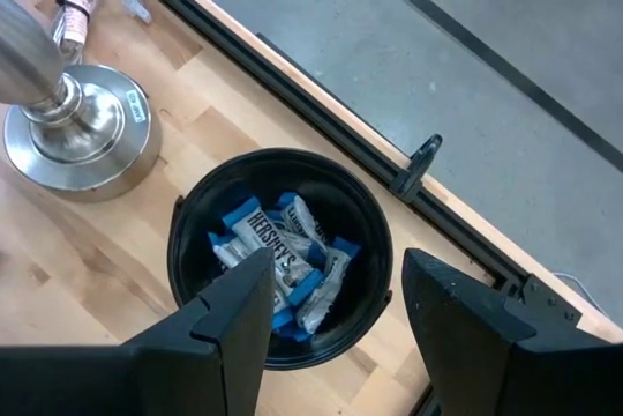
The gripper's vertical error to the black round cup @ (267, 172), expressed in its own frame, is 2.5 cm down.
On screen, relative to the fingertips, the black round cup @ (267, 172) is higher.
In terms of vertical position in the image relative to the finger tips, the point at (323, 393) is further down.
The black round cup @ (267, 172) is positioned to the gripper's left.
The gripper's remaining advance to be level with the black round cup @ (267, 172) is 19.1 cm.
